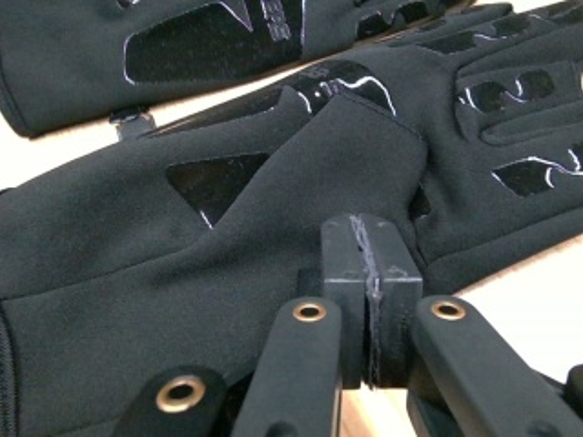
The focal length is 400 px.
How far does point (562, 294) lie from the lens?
0.104 m

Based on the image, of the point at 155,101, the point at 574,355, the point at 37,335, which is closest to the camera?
the point at 574,355

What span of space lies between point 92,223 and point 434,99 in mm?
110

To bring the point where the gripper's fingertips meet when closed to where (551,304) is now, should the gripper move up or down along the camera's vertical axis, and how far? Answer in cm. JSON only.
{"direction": "down", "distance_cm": 1.7}

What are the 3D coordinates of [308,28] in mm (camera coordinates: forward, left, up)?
(164, -7, 79)

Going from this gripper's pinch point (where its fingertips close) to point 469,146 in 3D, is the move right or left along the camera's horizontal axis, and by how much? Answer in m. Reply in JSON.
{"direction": "right", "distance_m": 0.038}

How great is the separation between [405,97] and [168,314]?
9.6 centimetres

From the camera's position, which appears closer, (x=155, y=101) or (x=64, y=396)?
(x=64, y=396)

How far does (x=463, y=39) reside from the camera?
13.2cm

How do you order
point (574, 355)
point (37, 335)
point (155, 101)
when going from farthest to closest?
point (155, 101) → point (37, 335) → point (574, 355)

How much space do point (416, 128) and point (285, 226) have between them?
0.172 feet

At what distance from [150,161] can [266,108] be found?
0.037 meters

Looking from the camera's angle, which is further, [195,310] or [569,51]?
[569,51]

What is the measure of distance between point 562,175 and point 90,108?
0.549ft

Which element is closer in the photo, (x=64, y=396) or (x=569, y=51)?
(x=64, y=396)

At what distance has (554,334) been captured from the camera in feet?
0.329

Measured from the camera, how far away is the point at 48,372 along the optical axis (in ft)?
0.376

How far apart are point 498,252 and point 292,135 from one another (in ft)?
0.224

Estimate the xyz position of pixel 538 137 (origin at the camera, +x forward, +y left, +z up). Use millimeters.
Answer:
(117, -76, 25)

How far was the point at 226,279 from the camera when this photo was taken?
0.363 feet

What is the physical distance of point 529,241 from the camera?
0.109m

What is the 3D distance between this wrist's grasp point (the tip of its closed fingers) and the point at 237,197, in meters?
0.035

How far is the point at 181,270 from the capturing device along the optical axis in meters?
0.109

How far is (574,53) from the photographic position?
0.434ft

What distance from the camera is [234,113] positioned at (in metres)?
0.123

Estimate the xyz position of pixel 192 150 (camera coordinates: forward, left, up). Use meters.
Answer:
(0.121, 0.029, 0.020)

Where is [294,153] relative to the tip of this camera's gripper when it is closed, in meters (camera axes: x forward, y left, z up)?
(0.000, 0.017, 0.025)
